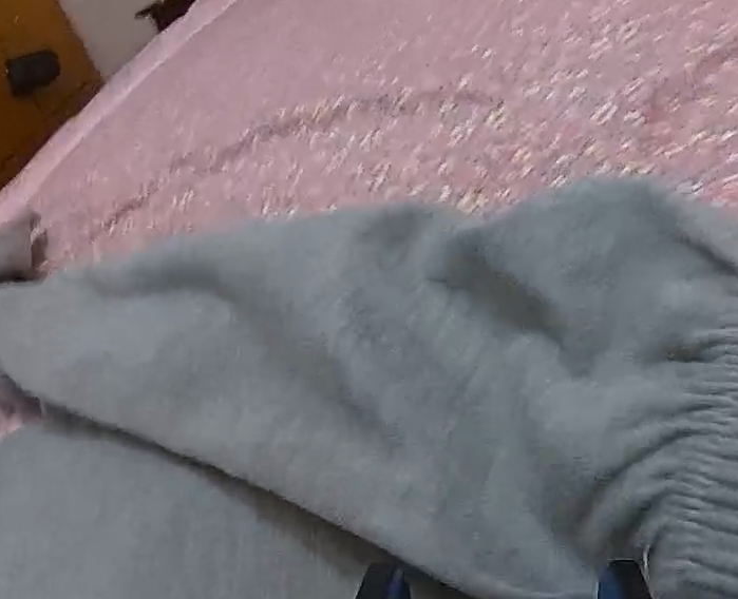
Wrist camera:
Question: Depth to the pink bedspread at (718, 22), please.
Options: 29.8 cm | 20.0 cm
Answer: 29.8 cm

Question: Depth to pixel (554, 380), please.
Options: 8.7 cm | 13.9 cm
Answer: 13.9 cm

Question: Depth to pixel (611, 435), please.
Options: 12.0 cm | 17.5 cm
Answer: 12.0 cm

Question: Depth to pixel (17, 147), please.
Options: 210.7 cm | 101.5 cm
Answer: 210.7 cm

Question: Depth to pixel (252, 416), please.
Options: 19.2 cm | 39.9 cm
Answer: 19.2 cm

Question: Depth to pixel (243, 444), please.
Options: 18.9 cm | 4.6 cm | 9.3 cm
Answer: 18.9 cm

